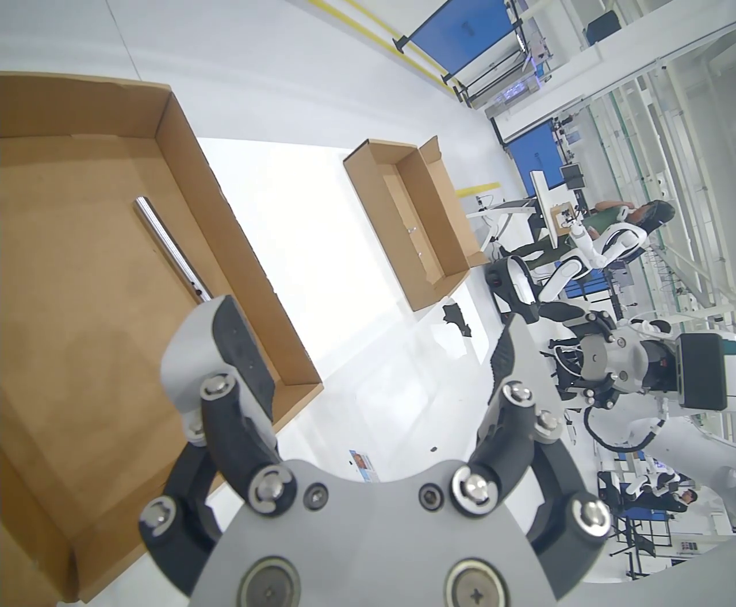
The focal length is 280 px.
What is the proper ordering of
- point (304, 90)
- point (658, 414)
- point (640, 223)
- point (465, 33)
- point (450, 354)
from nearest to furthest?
point (658, 414) < point (450, 354) < point (304, 90) < point (640, 223) < point (465, 33)

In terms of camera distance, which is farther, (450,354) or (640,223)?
(640,223)

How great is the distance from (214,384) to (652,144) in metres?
5.95

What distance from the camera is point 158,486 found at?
8.27 inches

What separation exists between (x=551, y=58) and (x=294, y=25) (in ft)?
12.66

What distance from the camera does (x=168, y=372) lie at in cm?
8.2

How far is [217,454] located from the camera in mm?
68

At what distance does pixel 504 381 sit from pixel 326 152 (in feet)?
1.67

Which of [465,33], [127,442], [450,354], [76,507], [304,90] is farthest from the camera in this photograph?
[465,33]

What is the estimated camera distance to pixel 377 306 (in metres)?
0.49

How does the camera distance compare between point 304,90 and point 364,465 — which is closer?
point 364,465

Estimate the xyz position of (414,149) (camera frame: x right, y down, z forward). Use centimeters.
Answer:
(11.1, -35.3, 61.8)

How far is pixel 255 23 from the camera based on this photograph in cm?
126.6

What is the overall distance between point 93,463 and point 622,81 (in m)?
5.37

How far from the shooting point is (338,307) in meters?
0.43

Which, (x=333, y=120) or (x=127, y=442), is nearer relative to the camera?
(x=127, y=442)

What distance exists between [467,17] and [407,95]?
979mm

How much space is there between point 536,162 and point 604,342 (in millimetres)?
4798

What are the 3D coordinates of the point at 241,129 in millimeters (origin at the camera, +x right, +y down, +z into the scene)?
(-499, -703, 1071)

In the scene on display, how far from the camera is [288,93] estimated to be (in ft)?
4.29

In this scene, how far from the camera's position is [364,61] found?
1.92 meters

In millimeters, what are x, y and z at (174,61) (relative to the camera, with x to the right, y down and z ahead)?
(-706, -893, 930)

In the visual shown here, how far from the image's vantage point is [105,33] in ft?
2.55
